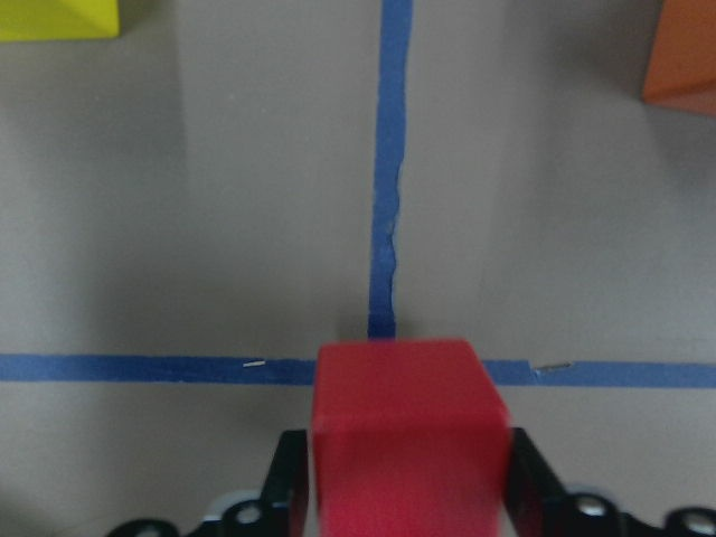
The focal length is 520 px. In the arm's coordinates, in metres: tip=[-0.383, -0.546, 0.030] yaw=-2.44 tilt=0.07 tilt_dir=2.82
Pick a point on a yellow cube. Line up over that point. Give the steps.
Yellow cube: at (26, 19)
Where the gripper would land: (401, 456)
Offset right in the picture ≈ -0.102 m
Offset up in the picture ≈ 0.129 m
Picture right, in the arm's axes = (cos(yaw), sin(yaw)) = (cos(-2.44), sin(-2.44)) = (-0.764, -0.645)
Picture up, in the arm's axes = (-sin(yaw), cos(yaw)) = (0.645, -0.764)
Move = offset right × picture right + offset up × picture up = -0.102 × (-0.764, -0.645) + 0.129 × (0.645, -0.764) = (0.161, -0.033) m
Target = tip + move = (-0.383, -0.546) + (0.161, -0.033) = (-0.222, -0.579) m
Distance to move = √(0.161² + (-0.033)²) = 0.164 m
Already lined up (within 0.02 m)? 0.164 ≥ 0.02, so no
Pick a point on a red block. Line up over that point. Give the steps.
Red block: at (411, 427)
Where the gripper would land: (401, 456)
Offset right in the picture ≈ -0.001 m
Offset up in the picture ≈ 0.025 m
Picture right, in the arm's axes = (cos(yaw), sin(yaw)) = (cos(-2.44), sin(-2.44)) = (-0.764, -0.645)
Picture up, in the arm's axes = (-sin(yaw), cos(yaw)) = (0.645, -0.764)
Move = offset right × picture right + offset up × picture up = -0.001 × (-0.764, -0.645) + 0.025 × (0.645, -0.764) = (0.017, -0.018) m
Target = tip + move = (-0.383, -0.546) + (0.017, -0.018) = (-0.366, -0.564) m
Distance to move = √(0.017² + (-0.018)²) = 0.025 m
Already lined up (within 0.02 m)? 0.025 ≥ 0.02, so no
